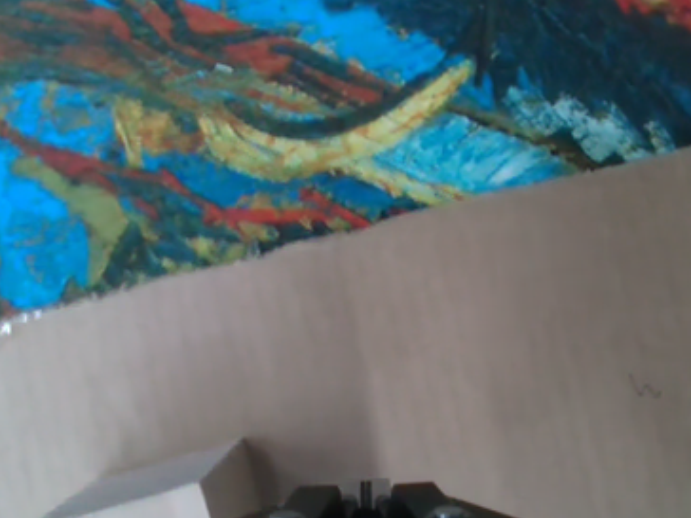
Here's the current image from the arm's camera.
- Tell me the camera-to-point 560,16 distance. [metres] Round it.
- 0.32 m
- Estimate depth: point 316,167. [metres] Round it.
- 0.33 m
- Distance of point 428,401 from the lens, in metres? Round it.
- 0.32 m
